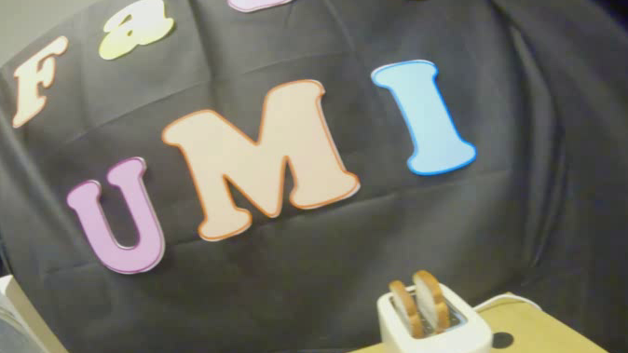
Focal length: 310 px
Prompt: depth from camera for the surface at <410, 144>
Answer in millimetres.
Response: 663 millimetres.

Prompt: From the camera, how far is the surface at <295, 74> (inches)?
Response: 26.8 inches.

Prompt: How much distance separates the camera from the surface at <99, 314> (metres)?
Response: 0.568 metres.

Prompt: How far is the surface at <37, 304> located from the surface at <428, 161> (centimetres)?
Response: 114.5 centimetres.

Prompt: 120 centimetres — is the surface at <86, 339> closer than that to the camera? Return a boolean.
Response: True

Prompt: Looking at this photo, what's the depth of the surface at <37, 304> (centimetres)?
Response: 51.4 centimetres.

